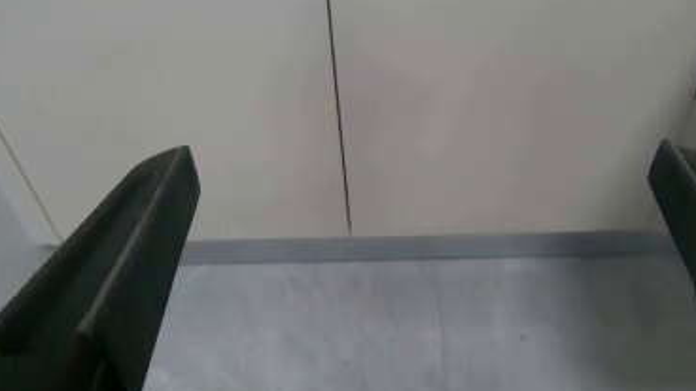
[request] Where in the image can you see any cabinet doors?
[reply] (318, 33)
